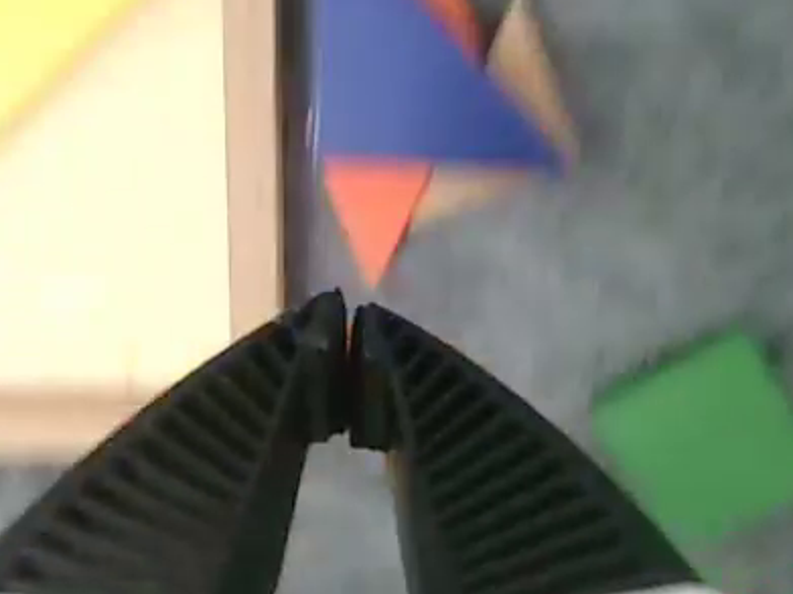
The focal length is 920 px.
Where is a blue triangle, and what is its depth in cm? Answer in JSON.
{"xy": [400, 92], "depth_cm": 16.6}
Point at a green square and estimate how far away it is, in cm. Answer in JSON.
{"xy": [706, 440], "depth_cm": 18.3}
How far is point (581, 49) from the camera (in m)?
0.18
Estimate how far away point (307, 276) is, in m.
0.19
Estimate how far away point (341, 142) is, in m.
0.17
